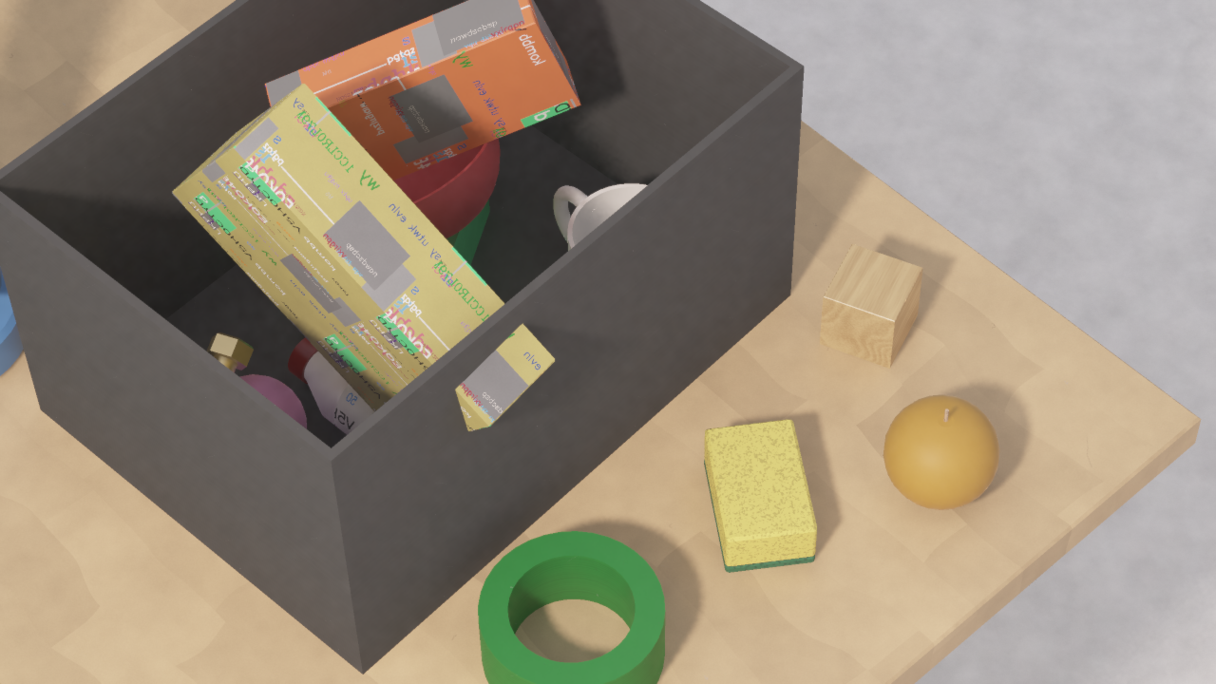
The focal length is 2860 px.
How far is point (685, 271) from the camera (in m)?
1.768
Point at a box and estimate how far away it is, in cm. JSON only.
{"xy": [443, 84], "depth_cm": 175.2}
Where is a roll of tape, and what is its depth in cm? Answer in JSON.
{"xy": [572, 578], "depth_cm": 174.4}
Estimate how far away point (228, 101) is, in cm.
182.1
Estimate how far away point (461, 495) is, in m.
1.701
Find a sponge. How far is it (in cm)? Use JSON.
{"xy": [759, 496], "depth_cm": 176.5}
